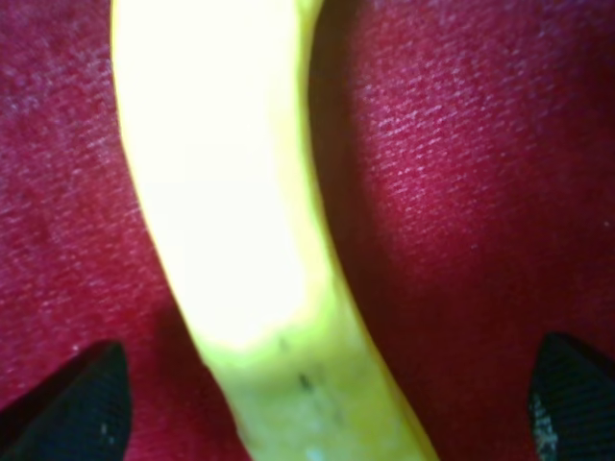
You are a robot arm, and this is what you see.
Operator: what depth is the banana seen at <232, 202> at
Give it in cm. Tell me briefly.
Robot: 9.4 centimetres, roughly.
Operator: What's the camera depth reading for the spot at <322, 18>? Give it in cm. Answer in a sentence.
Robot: I'd say 12.1 centimetres.
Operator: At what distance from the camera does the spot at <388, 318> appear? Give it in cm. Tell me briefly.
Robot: Close to 13.8 centimetres.
